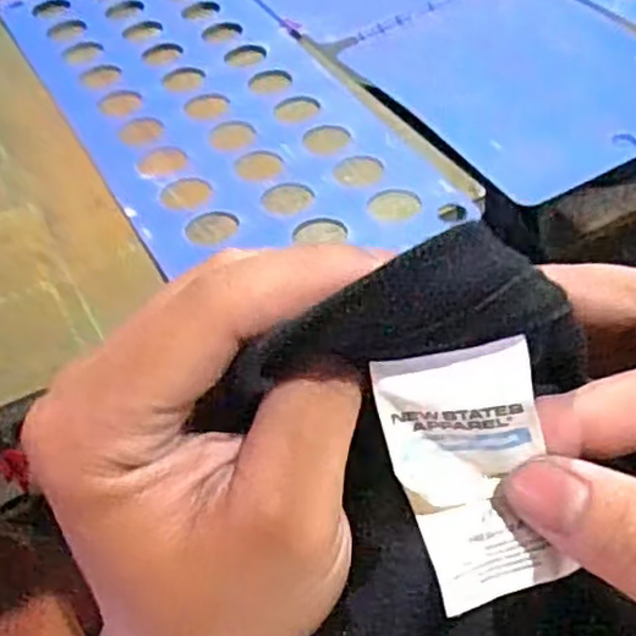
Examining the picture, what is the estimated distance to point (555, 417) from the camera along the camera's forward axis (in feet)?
0.502

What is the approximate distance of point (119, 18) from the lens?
2.815 feet

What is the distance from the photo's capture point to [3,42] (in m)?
0.847

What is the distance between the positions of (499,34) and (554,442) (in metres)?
0.670

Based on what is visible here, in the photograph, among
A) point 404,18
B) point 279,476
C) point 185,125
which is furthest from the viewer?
point 404,18

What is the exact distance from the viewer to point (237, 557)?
0.142 m

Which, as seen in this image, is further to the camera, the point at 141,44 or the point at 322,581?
the point at 141,44

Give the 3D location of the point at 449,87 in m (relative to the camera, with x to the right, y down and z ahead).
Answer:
(0.112, -0.191, 0.710)

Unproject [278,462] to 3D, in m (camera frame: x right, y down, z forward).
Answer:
(-0.007, 0.027, 0.145)

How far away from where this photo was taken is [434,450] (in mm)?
155

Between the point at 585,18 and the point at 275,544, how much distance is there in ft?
2.374

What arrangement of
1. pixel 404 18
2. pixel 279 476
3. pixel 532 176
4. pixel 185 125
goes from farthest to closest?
pixel 404 18 > pixel 185 125 > pixel 532 176 > pixel 279 476

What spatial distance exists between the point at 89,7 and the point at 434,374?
832 mm

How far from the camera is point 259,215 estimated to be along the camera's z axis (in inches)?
24.20

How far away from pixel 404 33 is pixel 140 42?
0.252 m

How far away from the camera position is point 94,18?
34.01 inches

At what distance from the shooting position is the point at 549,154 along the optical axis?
0.635m

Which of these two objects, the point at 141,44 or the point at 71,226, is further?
the point at 141,44

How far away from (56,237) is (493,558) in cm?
52.9

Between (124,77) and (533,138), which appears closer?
(533,138)

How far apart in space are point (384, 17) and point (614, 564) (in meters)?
0.733

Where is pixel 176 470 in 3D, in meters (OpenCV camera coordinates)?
(-0.026, 0.029, 0.148)

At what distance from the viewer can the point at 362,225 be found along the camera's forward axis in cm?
59.3
